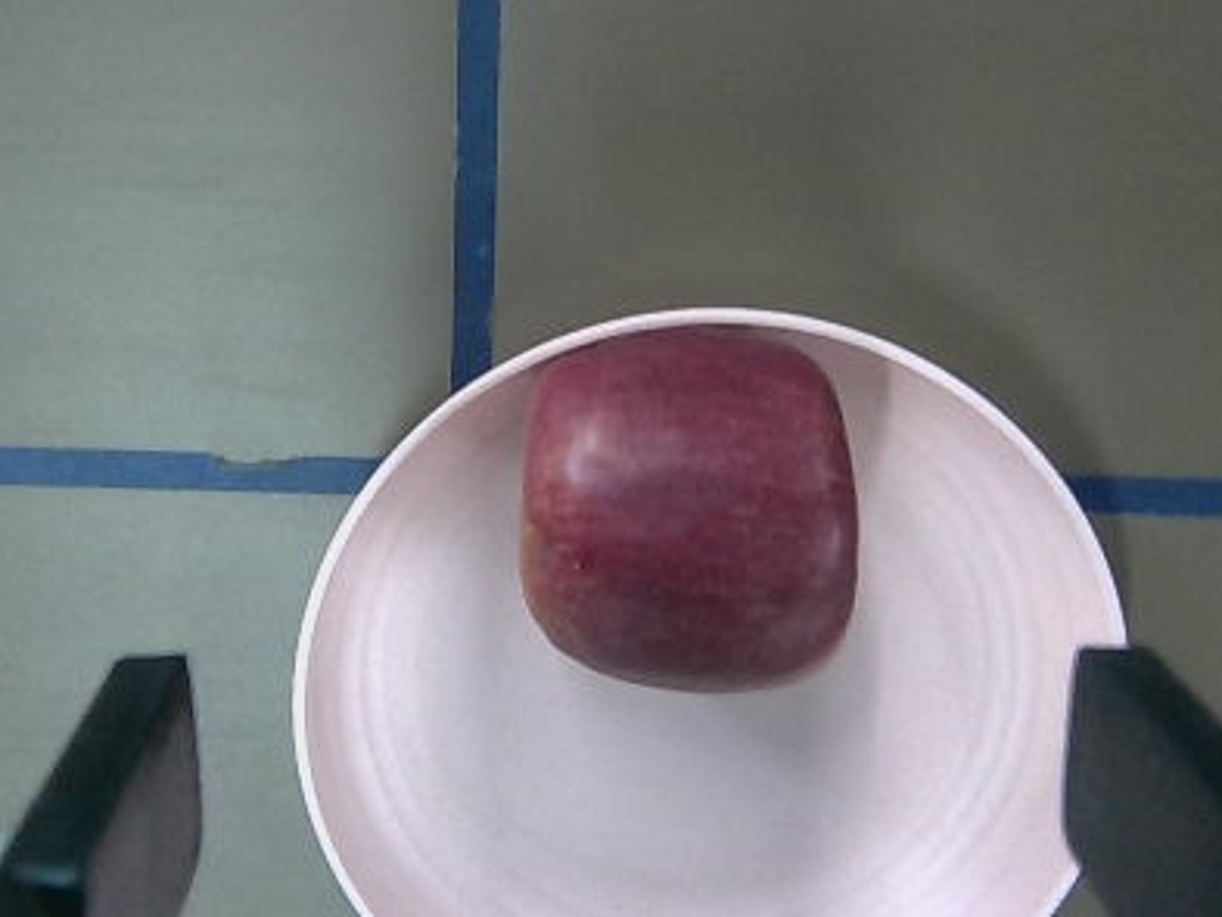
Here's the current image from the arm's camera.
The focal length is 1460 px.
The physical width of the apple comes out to 6.4 cm.
